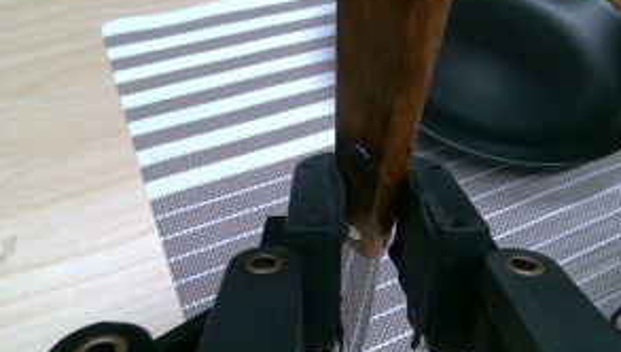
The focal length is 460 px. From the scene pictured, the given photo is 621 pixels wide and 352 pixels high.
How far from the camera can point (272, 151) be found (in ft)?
0.883

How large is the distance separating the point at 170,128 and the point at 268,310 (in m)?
0.232

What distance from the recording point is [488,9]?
0.340 m

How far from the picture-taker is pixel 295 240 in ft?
0.254

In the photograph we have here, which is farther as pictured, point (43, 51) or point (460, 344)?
point (43, 51)

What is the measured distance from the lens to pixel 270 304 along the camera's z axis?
0.206 ft

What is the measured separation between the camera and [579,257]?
0.788ft

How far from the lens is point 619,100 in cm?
28.3

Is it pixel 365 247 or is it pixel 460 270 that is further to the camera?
pixel 365 247

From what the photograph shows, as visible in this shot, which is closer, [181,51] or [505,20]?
[181,51]

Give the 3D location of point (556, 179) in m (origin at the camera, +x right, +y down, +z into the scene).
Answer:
(0.147, 0.002, 0.268)

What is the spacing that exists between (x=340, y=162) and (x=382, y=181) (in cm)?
1.3

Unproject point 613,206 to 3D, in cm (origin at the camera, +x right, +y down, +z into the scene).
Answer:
(17.7, 1.8, 25.9)

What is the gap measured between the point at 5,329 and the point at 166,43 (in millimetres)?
194

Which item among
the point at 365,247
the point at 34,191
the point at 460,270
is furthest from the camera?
the point at 34,191

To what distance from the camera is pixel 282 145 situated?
27.2 centimetres

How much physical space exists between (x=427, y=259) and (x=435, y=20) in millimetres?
41

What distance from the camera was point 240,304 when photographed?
6.3 cm

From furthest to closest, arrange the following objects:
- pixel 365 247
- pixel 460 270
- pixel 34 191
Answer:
pixel 34 191, pixel 365 247, pixel 460 270

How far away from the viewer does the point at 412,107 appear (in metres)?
0.075

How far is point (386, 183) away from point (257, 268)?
3.3 centimetres

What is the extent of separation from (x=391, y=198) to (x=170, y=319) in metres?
0.157

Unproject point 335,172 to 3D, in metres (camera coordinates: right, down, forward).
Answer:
(0.006, -0.001, 0.099)
